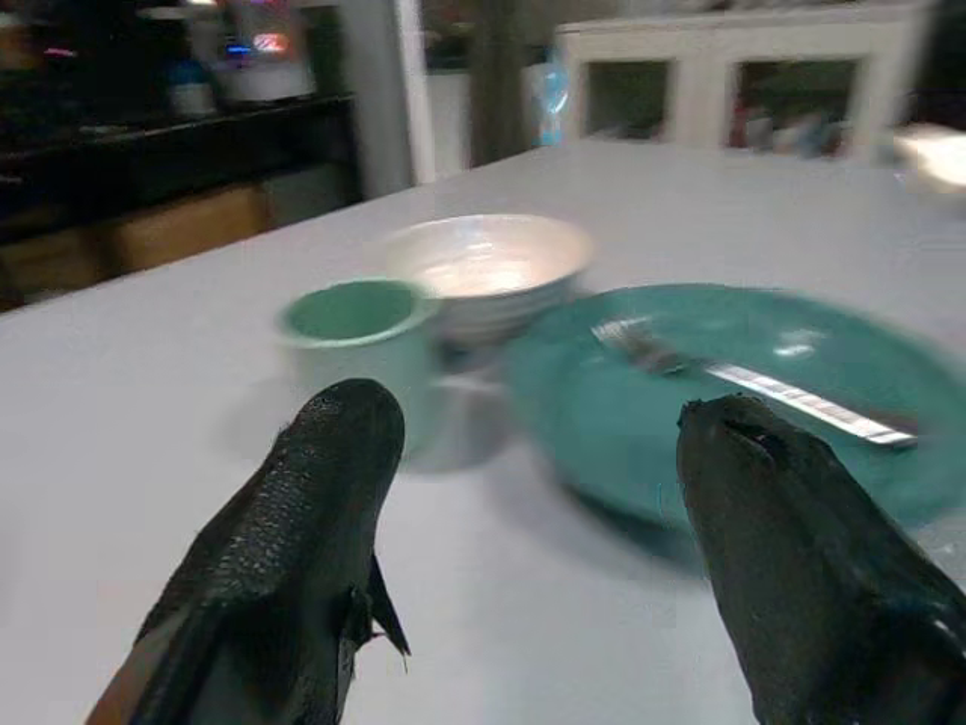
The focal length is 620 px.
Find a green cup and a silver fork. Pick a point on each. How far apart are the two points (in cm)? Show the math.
Green cup: pixel (384, 346), depth ~ 29.1 cm
Silver fork: pixel (625, 336), depth ~ 39.4 cm
Difference across the image ~ 13.8 cm
Depth difference = 39.4 - 29.1 = 10.3 cm
Distance = sqrt(difference across the image**2 + depth difference**2) = sqrt(13.8**2 + 10.3**2) = 17.2 cm
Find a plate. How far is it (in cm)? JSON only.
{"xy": [598, 414], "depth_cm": 34.3}
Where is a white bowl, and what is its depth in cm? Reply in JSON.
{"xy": [498, 268], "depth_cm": 48.3}
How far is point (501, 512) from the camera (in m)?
0.293
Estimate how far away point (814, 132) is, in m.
1.102
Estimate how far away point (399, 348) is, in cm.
29.5
